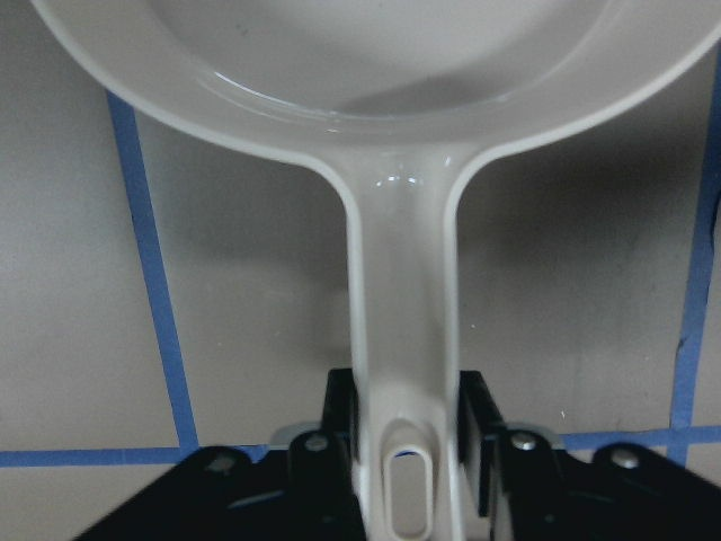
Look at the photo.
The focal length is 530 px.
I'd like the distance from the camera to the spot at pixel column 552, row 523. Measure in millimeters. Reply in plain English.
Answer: 77 millimetres or so.
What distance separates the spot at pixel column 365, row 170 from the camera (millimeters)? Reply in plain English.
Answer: It's roughly 162 millimetres from the lens.
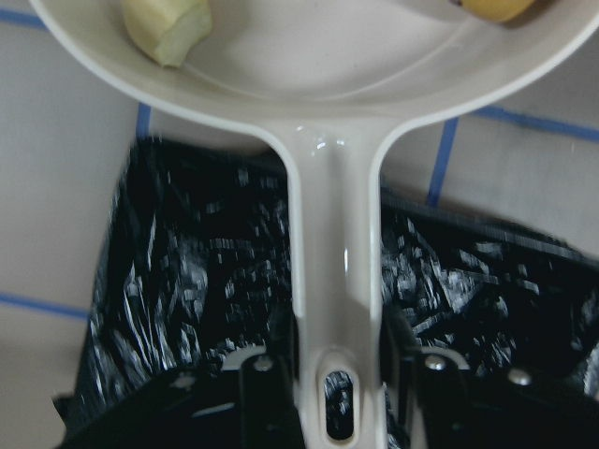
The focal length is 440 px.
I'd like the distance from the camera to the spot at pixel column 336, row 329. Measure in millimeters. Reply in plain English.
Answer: 154 millimetres or so.
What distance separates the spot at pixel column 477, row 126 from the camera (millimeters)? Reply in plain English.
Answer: It's roughly 345 millimetres from the lens.
